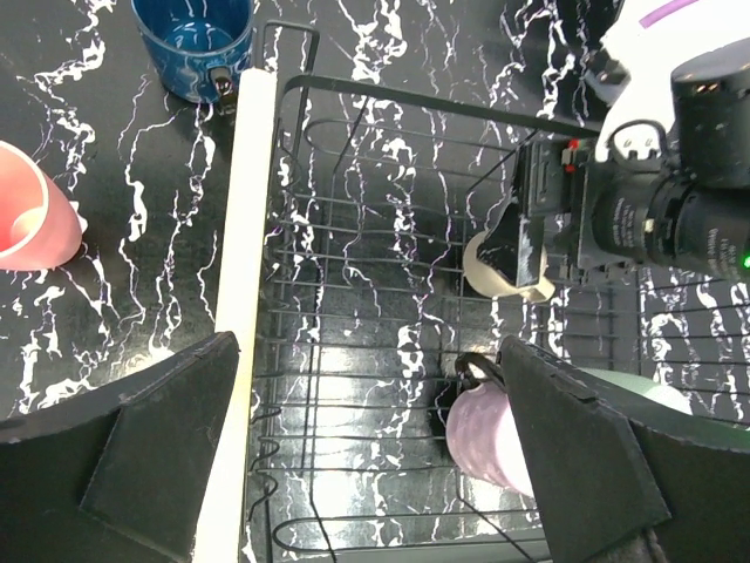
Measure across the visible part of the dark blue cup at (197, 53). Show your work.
Physical size ≈ 7.5 cm
Edge pixels: (150, 53), (249, 53)
Size in the image = 249 - 150 = 99 px
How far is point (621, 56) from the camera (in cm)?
27.5
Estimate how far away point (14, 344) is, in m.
0.36
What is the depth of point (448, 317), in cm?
45.8
